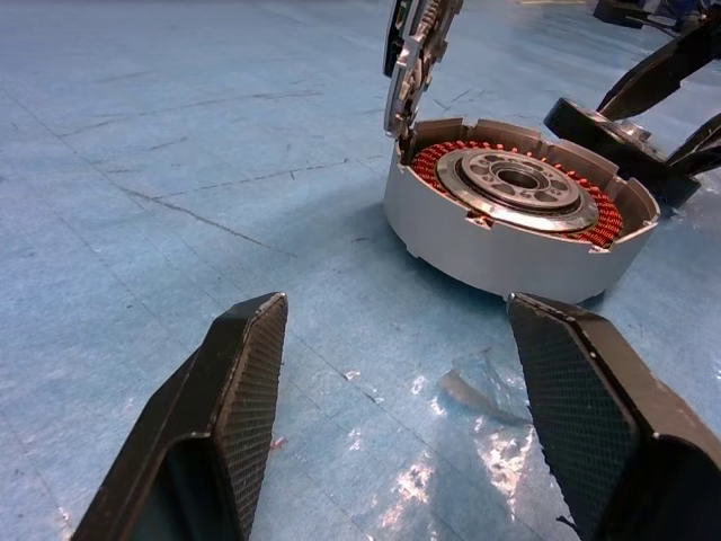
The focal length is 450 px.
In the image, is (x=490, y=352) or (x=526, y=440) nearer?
(x=526, y=440)

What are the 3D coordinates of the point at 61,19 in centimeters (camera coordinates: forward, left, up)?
(31.5, 21.5, 18.4)

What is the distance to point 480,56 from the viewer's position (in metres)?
0.426

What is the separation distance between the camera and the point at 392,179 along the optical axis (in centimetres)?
15.4

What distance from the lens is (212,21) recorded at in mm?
373

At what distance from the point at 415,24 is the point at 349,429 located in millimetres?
105

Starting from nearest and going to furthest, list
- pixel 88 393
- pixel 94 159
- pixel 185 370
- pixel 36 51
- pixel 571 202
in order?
pixel 185 370 < pixel 88 393 < pixel 571 202 < pixel 94 159 < pixel 36 51

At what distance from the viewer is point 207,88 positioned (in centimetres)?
25.9

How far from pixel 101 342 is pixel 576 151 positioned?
184mm

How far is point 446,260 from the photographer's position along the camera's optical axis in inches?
5.47

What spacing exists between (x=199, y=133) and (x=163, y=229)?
8.0cm

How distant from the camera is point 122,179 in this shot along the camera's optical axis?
0.173m

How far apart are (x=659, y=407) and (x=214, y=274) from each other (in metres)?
0.119

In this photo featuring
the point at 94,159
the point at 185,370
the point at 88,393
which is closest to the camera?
the point at 185,370

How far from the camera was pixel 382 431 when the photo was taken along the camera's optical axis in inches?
4.24

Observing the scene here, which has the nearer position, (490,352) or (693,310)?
(490,352)

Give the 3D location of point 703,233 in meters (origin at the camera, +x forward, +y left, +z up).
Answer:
(0.216, -0.167, 0.020)

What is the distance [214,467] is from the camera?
62 millimetres

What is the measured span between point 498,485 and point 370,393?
0.037 metres

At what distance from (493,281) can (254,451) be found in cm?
8.6

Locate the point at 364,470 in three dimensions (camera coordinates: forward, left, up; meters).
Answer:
(0.100, -0.001, -0.044)

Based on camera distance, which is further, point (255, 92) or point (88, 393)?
point (255, 92)

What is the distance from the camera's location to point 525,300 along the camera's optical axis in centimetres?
11.0
